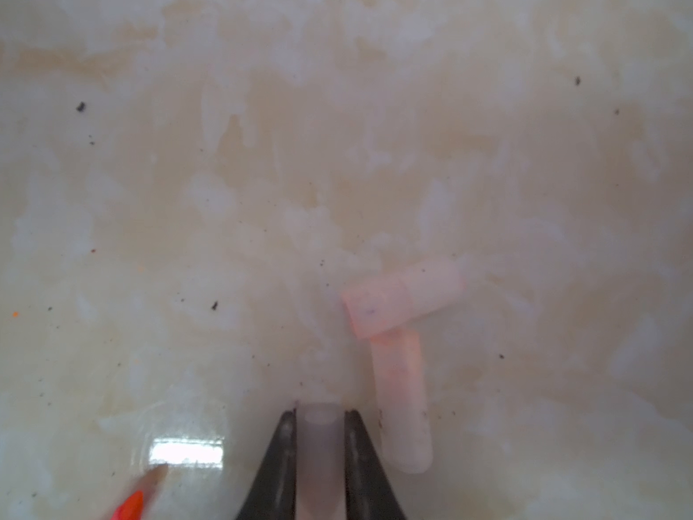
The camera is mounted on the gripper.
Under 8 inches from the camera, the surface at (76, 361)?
yes
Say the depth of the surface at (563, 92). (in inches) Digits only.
4.5
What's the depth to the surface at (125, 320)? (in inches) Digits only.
3.6
